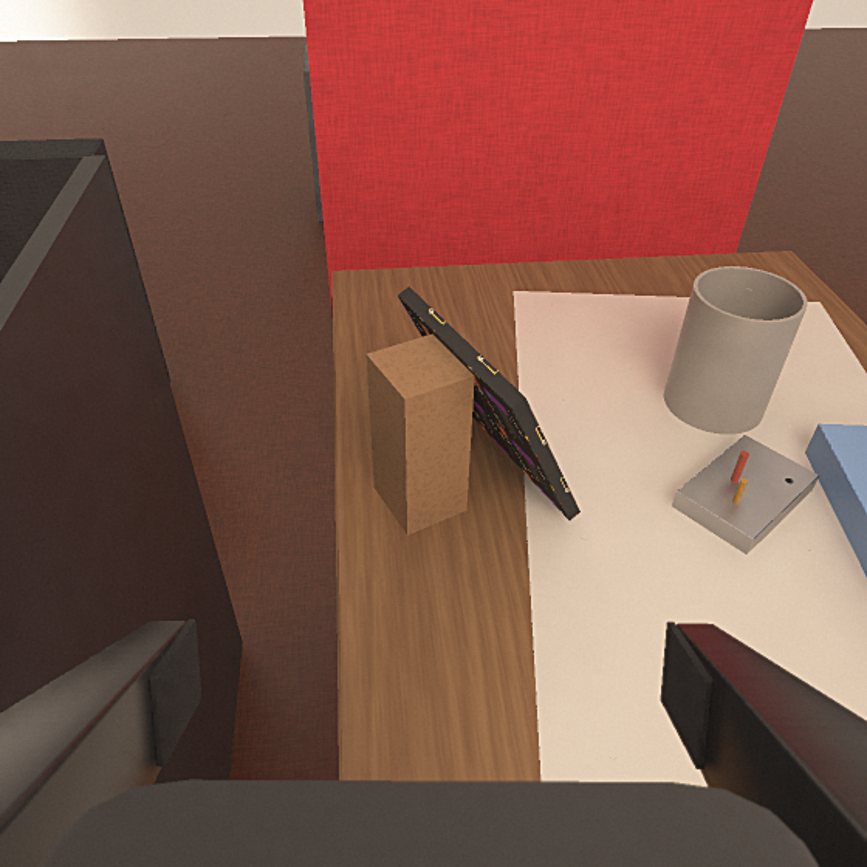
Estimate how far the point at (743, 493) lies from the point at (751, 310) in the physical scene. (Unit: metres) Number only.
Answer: 0.171
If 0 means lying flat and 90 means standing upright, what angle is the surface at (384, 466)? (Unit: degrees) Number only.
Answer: 90
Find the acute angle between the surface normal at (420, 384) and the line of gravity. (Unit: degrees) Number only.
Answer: 1
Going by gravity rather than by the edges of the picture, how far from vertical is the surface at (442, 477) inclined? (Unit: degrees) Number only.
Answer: 0
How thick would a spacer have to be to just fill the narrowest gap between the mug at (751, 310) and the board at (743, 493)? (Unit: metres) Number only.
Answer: 0.019
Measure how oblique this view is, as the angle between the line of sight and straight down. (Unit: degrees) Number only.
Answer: 49
